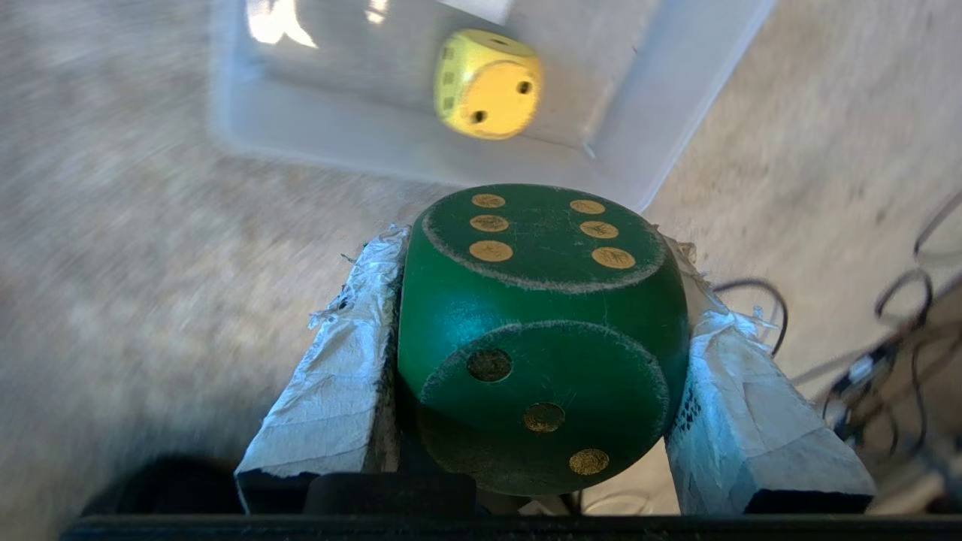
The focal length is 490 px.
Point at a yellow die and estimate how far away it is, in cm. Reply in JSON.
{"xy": [488, 83], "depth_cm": 27.1}
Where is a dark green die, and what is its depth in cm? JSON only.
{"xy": [541, 337], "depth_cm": 7.8}
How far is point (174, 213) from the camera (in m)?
0.313
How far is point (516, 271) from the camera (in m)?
0.082
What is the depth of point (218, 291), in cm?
36.0
